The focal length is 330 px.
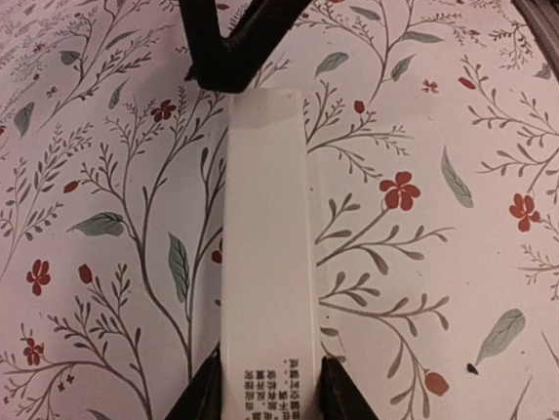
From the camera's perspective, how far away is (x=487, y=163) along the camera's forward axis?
13.6cm

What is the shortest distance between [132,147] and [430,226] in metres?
0.142

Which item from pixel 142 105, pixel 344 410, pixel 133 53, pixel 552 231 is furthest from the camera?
pixel 133 53

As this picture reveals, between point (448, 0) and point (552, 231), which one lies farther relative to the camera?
point (448, 0)

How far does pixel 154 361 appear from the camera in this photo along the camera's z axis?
0.361ft

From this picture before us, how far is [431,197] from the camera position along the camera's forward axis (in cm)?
13.1

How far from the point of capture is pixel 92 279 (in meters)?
0.125

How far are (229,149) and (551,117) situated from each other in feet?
0.603

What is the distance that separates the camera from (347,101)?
0.155m

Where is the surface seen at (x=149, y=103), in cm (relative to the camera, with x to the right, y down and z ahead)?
(-7.0, -5.8, 16.5)

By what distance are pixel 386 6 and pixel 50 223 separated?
24.5cm

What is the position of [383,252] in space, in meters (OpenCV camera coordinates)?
(0.040, 0.016, 0.122)

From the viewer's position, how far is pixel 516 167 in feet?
0.439

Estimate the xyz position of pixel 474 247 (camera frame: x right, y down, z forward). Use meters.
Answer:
(0.080, 0.016, 0.120)

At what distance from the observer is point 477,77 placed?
0.160 metres

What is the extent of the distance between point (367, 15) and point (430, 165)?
119mm

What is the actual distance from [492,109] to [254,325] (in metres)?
0.161

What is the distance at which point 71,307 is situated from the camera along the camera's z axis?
4.72 inches

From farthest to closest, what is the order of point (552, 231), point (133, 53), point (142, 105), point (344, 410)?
point (133, 53)
point (142, 105)
point (552, 231)
point (344, 410)

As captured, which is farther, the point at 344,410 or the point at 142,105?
the point at 142,105

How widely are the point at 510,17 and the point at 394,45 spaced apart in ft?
0.426

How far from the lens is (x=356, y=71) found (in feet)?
0.539
